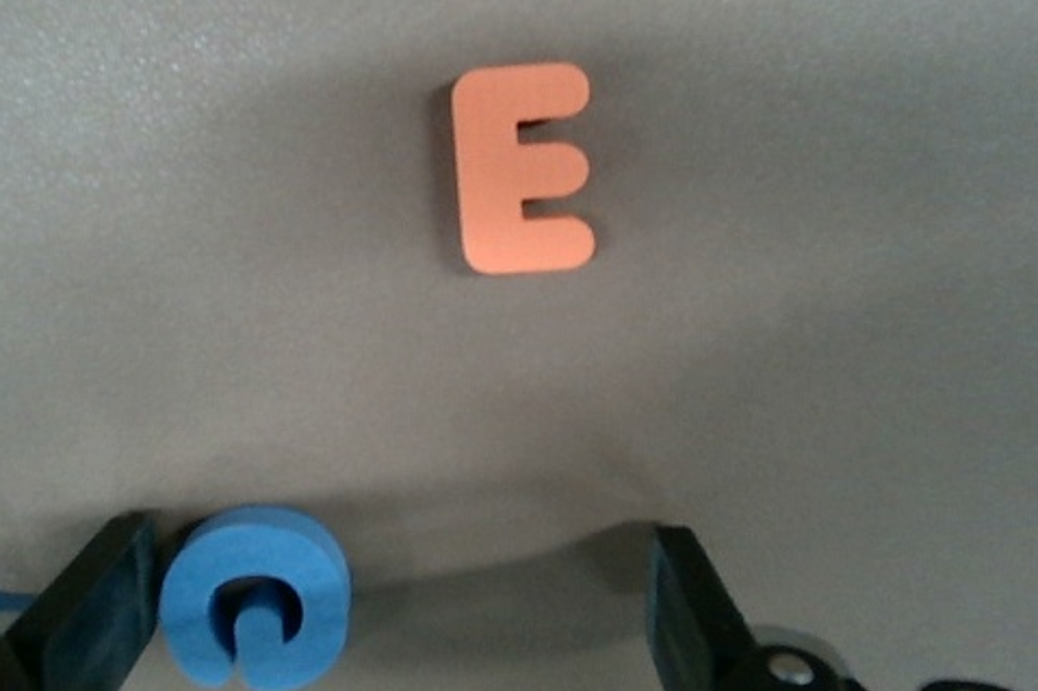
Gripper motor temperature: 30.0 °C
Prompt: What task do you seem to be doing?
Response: I seem to be picking up or moving toy letters with my gripper.

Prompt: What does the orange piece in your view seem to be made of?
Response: Foam or painted wood

Prompt: the depth at the blue letter located at 258,598?
Response: 142 mm.

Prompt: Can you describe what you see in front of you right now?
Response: I see a plain grey surface with an orange letter E lying near the top of my view. A thick blue piece shaped like a letter G is at the lower left, next to one of my dark gripper fingers. My other finger is at the lower right, with a gap between the two.

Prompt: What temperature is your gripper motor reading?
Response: 30.0 °C

Prompt: Would the blue letter located at 258,598 make it through a 61 mm-wide passage?
Response: Yes.

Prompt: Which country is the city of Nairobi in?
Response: Kenya

